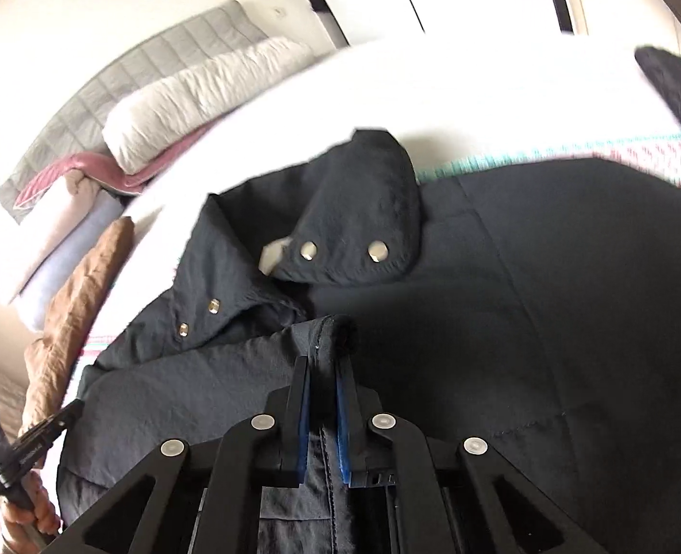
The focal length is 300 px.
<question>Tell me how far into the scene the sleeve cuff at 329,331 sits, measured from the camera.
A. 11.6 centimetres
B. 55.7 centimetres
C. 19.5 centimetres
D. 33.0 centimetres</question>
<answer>A. 11.6 centimetres</answer>
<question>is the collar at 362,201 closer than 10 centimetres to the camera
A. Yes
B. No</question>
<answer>B. No</answer>
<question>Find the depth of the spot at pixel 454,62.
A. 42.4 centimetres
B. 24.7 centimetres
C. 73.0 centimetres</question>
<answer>A. 42.4 centimetres</answer>
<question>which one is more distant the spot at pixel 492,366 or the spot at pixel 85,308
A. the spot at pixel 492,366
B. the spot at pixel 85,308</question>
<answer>B. the spot at pixel 85,308</answer>
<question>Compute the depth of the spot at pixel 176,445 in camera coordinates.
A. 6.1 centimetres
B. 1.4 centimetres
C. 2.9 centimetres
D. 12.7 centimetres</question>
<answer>A. 6.1 centimetres</answer>
